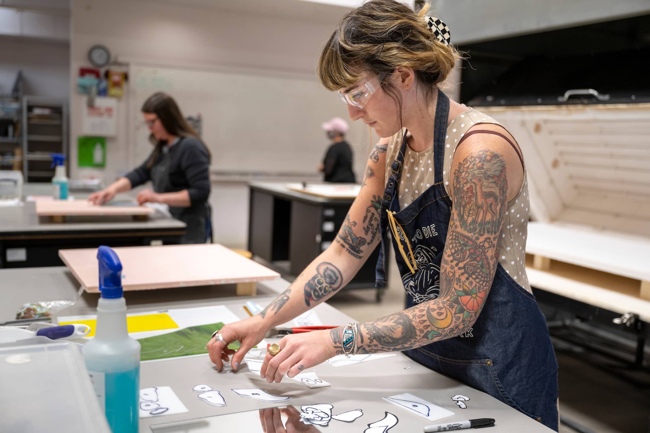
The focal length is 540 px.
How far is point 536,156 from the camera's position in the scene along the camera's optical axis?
10.3ft

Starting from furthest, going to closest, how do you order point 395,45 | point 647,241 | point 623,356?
1. point 623,356
2. point 647,241
3. point 395,45

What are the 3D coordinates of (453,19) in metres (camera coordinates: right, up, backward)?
(0.68, 1.05, -2.88)

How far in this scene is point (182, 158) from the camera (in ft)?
10.8

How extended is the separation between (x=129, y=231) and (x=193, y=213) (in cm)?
67

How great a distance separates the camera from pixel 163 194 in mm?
3314

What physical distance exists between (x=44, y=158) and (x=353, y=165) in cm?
488

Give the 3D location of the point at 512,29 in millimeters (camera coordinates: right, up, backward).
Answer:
(873, 876, -2521)

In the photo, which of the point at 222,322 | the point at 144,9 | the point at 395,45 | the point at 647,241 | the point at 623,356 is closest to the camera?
the point at 395,45

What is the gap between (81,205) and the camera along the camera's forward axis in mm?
3043

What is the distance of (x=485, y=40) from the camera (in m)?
2.75

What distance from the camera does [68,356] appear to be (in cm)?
68

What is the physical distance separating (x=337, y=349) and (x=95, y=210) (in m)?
2.25

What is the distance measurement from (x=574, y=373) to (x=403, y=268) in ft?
8.24

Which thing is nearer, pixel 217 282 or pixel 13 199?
pixel 217 282

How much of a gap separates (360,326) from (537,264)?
1.75 m

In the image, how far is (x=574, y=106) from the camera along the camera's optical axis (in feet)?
8.17

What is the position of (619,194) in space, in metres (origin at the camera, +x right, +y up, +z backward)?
(1.60, 0.12, -2.94)

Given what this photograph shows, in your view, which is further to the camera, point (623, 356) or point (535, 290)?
point (623, 356)

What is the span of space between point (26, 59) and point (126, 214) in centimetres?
820

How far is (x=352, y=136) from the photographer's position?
761cm

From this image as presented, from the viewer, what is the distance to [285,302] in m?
1.22
